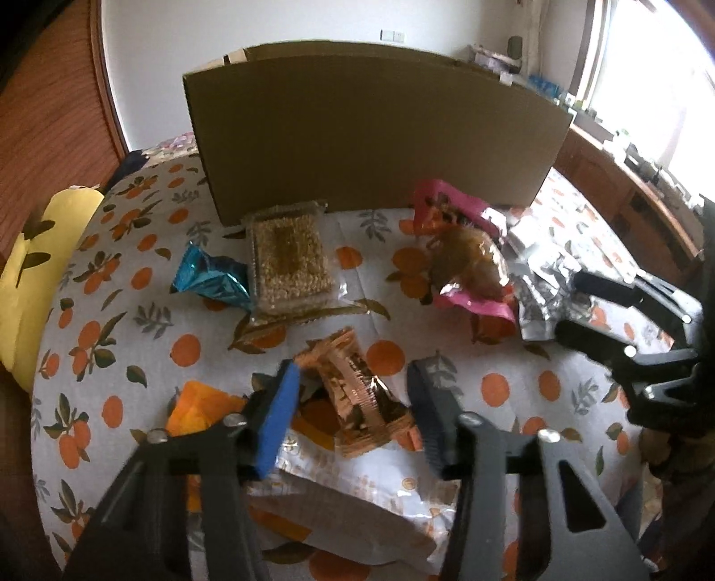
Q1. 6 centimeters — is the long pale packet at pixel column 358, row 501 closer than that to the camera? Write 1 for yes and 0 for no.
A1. 0

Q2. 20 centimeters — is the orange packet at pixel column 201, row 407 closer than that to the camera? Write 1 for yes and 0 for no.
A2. 1

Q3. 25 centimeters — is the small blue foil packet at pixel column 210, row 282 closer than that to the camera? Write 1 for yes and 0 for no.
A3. 1

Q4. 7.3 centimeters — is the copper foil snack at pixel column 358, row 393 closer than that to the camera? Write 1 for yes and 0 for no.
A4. 0

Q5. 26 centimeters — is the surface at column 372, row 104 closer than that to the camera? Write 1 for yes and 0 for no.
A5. 1

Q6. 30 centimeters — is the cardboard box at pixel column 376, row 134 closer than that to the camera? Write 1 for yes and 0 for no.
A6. 1

